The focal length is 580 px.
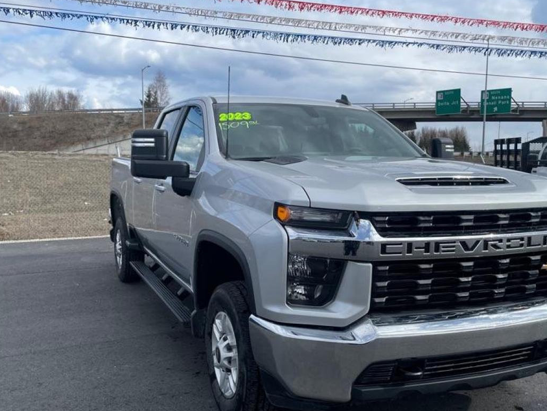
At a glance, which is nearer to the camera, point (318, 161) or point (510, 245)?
point (510, 245)

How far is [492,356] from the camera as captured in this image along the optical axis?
2.83 metres

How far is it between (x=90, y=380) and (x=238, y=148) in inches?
76.7

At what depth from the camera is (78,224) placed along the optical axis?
1247 cm

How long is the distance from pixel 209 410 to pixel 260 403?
0.64 meters

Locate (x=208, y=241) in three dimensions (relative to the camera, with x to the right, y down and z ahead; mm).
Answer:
(-389, 216, 3475)

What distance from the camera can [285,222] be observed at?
108 inches

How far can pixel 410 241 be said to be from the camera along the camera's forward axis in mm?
2662

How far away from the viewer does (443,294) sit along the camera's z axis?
9.22ft

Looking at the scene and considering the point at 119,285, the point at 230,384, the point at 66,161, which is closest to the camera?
the point at 230,384

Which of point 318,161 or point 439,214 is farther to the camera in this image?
point 318,161

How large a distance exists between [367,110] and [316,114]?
0.73 m

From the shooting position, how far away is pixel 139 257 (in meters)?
6.51

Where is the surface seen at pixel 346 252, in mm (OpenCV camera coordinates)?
(337, 214, 2631)

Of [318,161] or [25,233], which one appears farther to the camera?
[25,233]

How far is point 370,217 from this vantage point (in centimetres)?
268

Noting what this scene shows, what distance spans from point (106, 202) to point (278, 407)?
1481 cm

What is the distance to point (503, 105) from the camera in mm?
34029

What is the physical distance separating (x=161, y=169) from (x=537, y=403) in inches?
111

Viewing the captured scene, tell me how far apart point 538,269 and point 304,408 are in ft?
4.73

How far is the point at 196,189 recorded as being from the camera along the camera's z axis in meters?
3.91

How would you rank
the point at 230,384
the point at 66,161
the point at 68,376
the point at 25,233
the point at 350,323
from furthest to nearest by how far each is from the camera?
the point at 66,161
the point at 25,233
the point at 68,376
the point at 230,384
the point at 350,323

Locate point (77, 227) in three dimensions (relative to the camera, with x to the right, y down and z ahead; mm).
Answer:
(-4025, 458, 12010)
